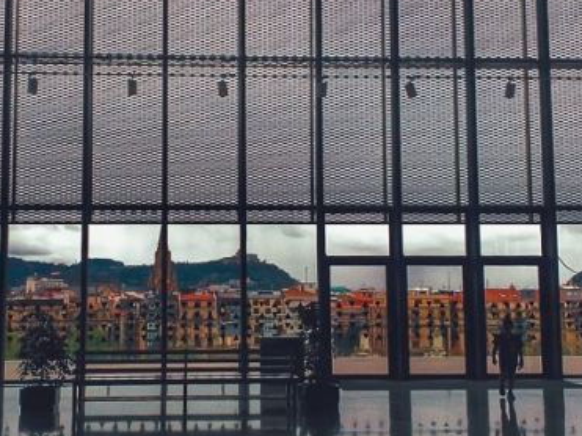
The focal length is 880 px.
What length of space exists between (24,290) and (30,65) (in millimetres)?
2965

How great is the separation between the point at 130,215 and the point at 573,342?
20.8ft

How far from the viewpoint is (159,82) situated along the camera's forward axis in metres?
11.6

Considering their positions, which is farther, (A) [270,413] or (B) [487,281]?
(B) [487,281]

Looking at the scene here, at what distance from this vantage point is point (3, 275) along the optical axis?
437 inches

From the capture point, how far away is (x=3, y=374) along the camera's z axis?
11.1 m

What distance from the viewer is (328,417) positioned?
823cm

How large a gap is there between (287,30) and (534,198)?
13.4 ft

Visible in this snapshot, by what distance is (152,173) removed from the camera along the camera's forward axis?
1146cm

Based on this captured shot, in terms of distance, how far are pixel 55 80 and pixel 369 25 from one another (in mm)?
4318

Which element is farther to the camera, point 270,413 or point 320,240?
point 320,240

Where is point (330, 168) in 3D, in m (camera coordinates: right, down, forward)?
(0.52, -0.66, 11.82)

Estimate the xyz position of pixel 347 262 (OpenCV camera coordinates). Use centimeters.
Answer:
(76, 61, 1202)

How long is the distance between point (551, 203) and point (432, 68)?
2.48 m

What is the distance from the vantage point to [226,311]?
11601 mm

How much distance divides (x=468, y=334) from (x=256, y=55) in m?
4.81

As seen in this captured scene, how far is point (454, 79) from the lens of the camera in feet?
40.1

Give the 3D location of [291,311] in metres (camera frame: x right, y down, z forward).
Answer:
(0.00, 1.25, 11.78)

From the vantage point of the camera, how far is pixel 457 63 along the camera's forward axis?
480 inches

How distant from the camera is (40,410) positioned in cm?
810
